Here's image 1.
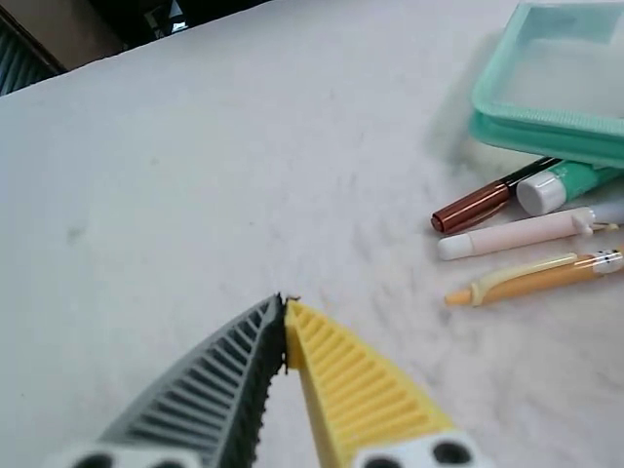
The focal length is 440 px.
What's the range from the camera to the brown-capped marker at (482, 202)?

218 mm.

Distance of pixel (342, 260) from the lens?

232 mm.

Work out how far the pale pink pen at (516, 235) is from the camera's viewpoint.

205 mm.

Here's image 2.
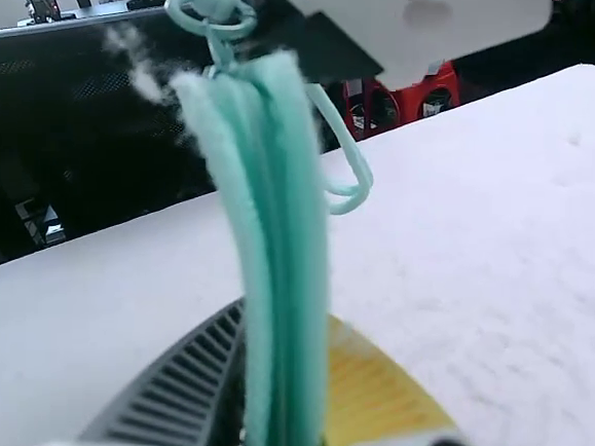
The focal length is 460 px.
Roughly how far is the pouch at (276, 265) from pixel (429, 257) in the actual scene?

275 mm.

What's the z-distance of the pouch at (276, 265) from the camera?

129 mm.

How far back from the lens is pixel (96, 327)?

369 mm.

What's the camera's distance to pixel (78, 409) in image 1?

218 mm.

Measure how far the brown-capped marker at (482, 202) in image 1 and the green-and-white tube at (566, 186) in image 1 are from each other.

36 mm.

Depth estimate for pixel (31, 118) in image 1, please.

397 mm.

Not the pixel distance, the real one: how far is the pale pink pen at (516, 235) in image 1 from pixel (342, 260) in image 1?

85 mm.

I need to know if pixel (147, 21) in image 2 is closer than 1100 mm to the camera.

Yes.

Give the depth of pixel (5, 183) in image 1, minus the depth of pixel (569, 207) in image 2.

-61 mm.

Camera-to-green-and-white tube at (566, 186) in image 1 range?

206 mm.

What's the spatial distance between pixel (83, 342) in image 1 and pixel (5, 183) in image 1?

188 mm.

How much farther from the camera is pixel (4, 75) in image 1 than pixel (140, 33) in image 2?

293 mm.

